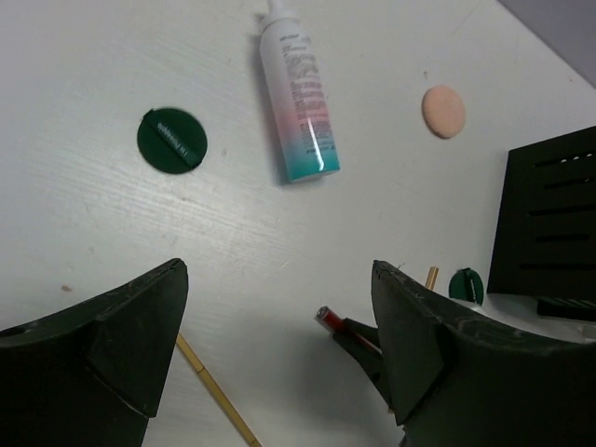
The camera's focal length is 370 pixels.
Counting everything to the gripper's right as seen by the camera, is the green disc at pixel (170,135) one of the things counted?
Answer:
no
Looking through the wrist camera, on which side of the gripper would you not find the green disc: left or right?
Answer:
right
